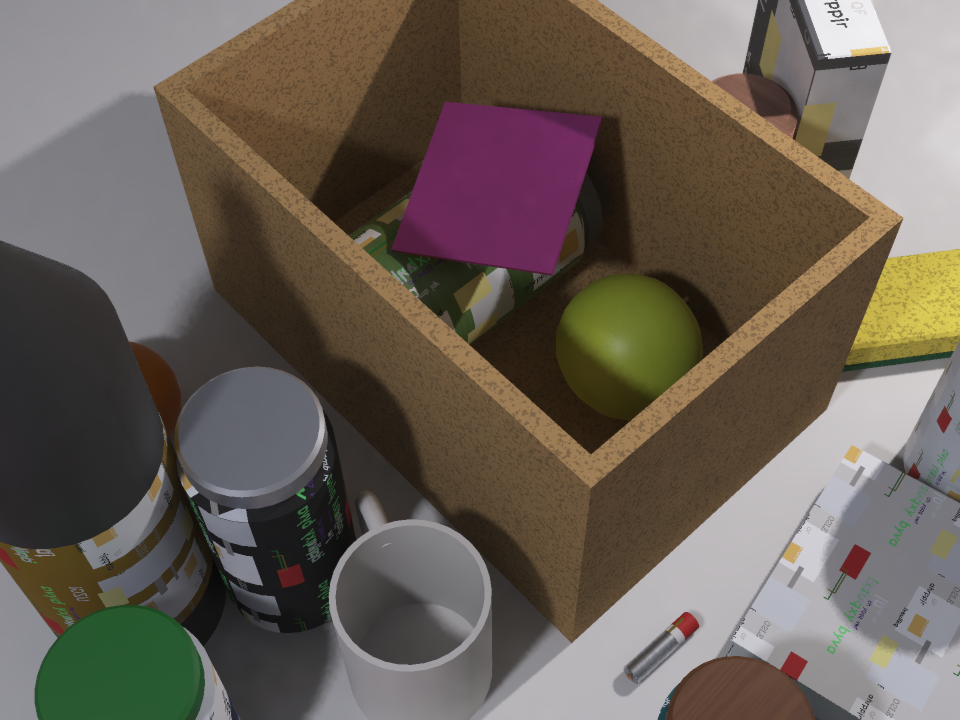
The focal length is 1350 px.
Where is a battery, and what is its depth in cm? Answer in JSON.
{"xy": [661, 647], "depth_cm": 66.8}
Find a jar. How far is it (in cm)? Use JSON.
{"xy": [266, 493], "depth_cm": 55.9}
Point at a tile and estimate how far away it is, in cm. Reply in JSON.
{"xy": [498, 187], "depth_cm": 69.3}
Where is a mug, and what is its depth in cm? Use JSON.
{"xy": [412, 618], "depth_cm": 68.5}
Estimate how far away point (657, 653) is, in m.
0.67
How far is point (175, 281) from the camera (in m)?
0.81
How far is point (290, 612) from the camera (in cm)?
65.7
